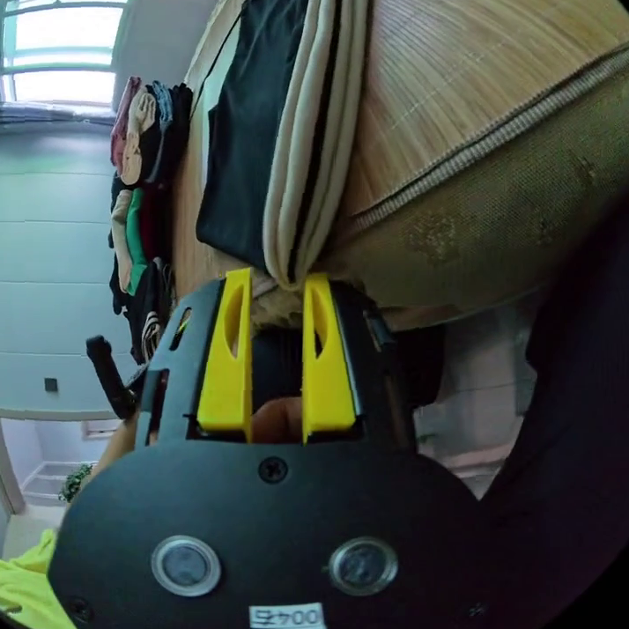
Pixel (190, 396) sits 0.064 m from the camera.
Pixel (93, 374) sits 1.364 m from the camera.
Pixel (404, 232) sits 0.126 m from the camera.
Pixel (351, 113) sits 0.115 m from the camera.
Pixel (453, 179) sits 0.093 m from the camera.
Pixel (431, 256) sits 0.128 m from the camera.
